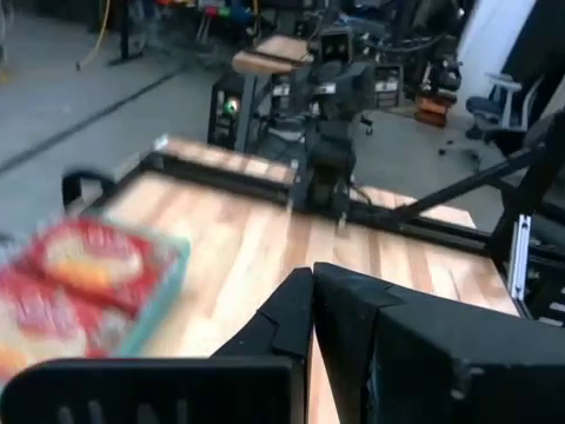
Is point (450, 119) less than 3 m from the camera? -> nope
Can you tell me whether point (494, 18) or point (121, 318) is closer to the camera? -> point (121, 318)
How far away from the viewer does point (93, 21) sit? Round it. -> approx. 4.7 m
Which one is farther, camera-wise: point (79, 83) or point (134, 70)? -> point (134, 70)
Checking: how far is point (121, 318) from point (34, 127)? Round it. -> approx. 2.9 m
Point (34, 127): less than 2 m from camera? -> nope
